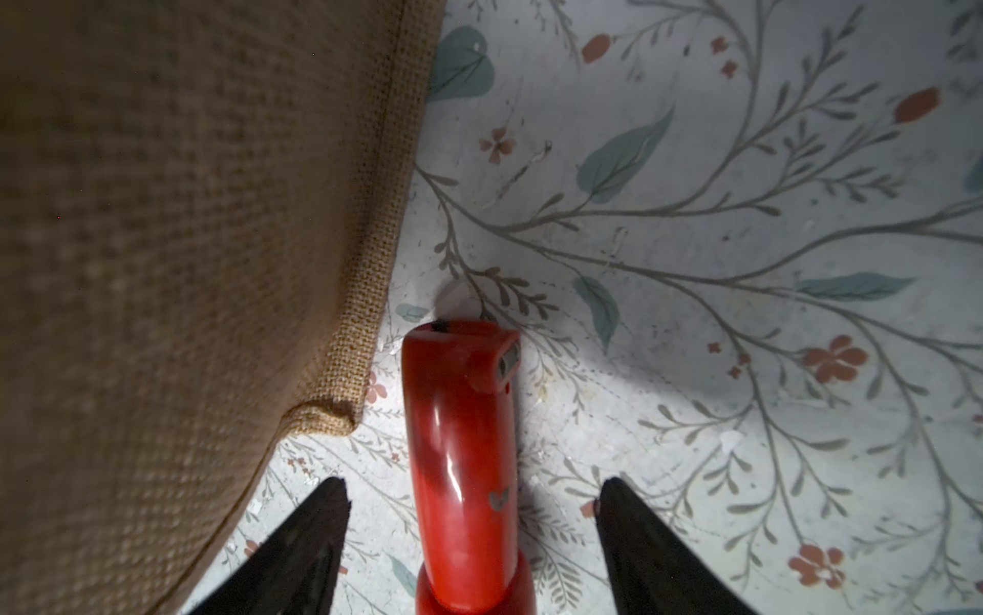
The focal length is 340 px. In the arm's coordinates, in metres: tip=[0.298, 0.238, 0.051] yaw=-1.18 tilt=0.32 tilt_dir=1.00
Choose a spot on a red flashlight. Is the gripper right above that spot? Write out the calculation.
Red flashlight: pixel (458, 451)
Spot straight below the gripper: (483, 480)
Error right in the picture ≈ -0.007 m
Error up in the picture ≈ 0.008 m
Picture right, in the arm's axes = (cos(yaw), sin(yaw)) = (cos(-1.18), sin(-1.18)) = (0.381, -0.925)
Picture up, in the arm's axes = (-sin(yaw), cos(yaw)) = (0.925, 0.381)
Move = error right × picture right + error up × picture up = -0.007 × (0.381, -0.925) + 0.008 × (0.925, 0.381) = (0.005, 0.010) m
New position = tip + move = (0.298, 0.238) + (0.005, 0.010) = (0.303, 0.248) m
Distance to move = √(0.005² + 0.010²) = 0.011 m
Lined up (within 0.02 m)? 0.011 < 0.02, so yes
